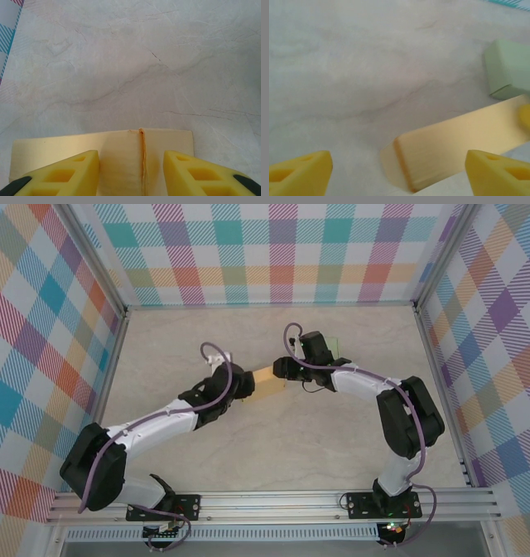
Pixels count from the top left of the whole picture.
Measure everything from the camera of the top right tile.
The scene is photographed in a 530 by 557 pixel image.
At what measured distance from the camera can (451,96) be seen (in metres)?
0.271

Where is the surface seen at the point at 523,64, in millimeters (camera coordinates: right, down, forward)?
(222, -59, 278)

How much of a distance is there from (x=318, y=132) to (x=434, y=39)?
26.5 cm

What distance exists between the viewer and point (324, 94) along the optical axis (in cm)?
22.6

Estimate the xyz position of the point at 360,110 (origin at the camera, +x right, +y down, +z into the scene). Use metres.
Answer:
(-0.052, 0.016, 0.228)

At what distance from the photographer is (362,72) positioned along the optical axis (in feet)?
0.833

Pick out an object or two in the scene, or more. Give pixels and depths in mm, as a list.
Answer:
- small pale green box (509,69): 266 mm

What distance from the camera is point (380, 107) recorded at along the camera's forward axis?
236mm

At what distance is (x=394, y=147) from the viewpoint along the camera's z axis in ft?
0.421

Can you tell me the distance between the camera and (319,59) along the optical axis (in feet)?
0.812

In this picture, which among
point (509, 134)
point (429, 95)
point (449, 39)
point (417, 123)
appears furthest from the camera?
point (449, 39)

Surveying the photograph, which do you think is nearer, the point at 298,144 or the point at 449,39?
the point at 298,144

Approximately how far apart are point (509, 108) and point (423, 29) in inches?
9.14

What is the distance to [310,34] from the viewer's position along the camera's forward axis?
262 millimetres

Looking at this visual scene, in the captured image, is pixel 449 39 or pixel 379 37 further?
pixel 449 39

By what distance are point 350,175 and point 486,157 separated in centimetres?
16.5

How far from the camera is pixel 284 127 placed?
19.8 centimetres

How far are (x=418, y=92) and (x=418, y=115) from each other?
38 millimetres
